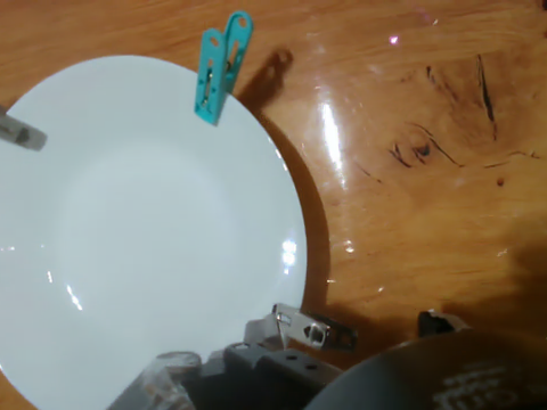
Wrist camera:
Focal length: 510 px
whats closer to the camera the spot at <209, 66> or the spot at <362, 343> Weighing the spot at <209, 66> against the spot at <362, 343> for camera distance, the nearer is the spot at <209, 66>.
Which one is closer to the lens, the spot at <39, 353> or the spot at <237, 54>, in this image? Between the spot at <39, 353> and the spot at <237, 54>, the one more in the foreground is the spot at <237, 54>.
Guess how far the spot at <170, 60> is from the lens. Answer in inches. The distance from the camera to the spot at <170, 60> is 11.8 in.
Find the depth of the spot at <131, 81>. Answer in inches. Along the camera's viewing axis, the spot at <131, 81> is 10.8 in out.
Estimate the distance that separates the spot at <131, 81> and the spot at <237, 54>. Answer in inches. A string stretched from the spot at <131, 81> to the spot at <237, 54> would measure 2.6 in.
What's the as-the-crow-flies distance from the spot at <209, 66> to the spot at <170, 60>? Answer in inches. Taking depth into account, the spot at <209, 66> and the spot at <170, 60> are 2.8 in apart.
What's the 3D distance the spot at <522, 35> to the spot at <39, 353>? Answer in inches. The distance separating the spot at <522, 35> and the spot at <39, 353> is roughly 12.1 in.
